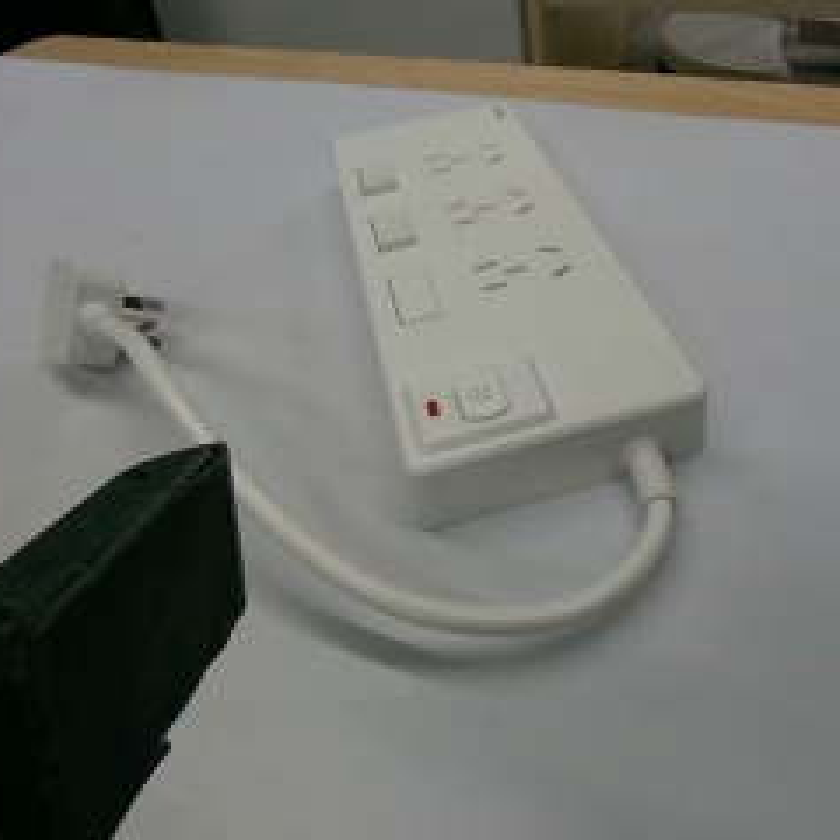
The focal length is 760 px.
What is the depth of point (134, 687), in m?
0.070
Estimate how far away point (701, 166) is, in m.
0.345
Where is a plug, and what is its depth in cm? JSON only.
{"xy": [82, 285], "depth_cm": 25.5}
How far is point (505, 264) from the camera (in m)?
0.260
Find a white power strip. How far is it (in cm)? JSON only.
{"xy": [540, 372], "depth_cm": 22.1}
